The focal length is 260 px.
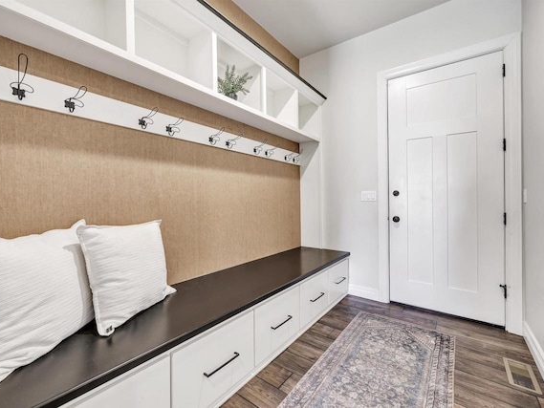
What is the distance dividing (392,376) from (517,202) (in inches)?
64.5

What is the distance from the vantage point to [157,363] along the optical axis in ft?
3.34

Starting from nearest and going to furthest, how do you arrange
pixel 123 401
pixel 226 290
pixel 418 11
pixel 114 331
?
pixel 123 401 < pixel 114 331 < pixel 226 290 < pixel 418 11

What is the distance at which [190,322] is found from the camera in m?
1.20

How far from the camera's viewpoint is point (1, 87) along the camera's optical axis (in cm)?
104

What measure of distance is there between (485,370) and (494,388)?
170mm

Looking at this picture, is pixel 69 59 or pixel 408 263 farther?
pixel 408 263

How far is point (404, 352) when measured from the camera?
1.81m

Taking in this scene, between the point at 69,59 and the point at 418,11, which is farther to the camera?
the point at 418,11

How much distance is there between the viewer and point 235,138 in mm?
2211

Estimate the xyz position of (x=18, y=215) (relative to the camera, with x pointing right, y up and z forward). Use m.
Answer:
(-1.09, -0.05, 1.09)

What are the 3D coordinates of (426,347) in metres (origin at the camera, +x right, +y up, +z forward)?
(1.07, -1.00, 1.89)

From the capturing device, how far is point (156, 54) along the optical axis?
1649 mm

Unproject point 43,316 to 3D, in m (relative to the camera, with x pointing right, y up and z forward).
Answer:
(-0.81, -0.40, 0.90)

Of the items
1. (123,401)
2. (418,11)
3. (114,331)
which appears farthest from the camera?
(418,11)

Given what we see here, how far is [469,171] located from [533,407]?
1.63 m

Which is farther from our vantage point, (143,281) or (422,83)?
(422,83)

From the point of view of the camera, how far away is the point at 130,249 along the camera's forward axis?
119cm

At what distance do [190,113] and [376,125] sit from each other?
1.83 metres

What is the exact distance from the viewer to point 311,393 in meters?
1.43

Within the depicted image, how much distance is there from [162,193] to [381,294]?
2.28 metres

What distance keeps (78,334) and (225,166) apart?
1.43m

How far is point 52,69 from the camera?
1179 millimetres
